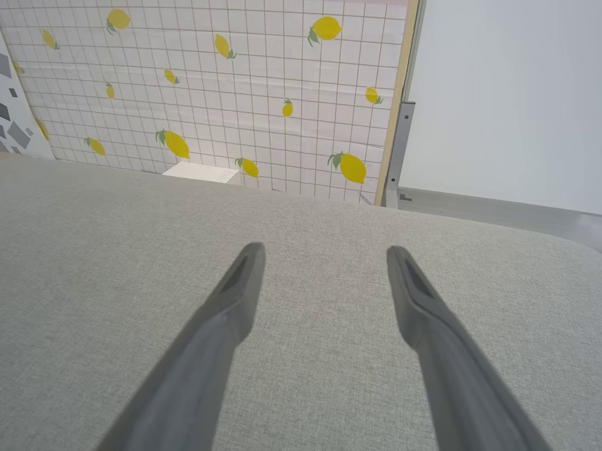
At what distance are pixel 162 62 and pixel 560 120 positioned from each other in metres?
1.151

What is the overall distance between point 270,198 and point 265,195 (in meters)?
0.013

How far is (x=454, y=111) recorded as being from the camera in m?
0.896

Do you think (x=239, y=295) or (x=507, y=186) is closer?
(x=239, y=295)

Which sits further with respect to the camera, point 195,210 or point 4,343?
point 195,210

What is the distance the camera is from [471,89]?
0.852 m

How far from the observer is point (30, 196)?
43.7 centimetres

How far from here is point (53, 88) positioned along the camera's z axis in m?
1.053

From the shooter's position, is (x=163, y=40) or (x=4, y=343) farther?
(x=163, y=40)

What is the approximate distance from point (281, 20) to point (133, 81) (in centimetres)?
50.9

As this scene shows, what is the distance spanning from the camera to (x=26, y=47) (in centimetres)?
98.8

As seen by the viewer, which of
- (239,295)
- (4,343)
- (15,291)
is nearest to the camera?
(239,295)

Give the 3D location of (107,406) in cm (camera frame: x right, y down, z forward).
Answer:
(-13.1, 12.3, 21.2)

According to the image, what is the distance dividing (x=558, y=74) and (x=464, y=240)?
755 millimetres

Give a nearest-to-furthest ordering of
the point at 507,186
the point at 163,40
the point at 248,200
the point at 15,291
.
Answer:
the point at 15,291, the point at 248,200, the point at 163,40, the point at 507,186

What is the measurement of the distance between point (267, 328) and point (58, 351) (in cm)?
16.2

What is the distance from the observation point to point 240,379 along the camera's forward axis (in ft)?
0.742

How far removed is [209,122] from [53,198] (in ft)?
1.994

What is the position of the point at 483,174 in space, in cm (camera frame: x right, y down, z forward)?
(59.3, -16.6, 97.5)

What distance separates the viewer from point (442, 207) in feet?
3.527

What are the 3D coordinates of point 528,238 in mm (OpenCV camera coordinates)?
(304, 17, 398)

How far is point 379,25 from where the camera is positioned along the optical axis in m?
0.714

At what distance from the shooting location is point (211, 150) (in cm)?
102.5
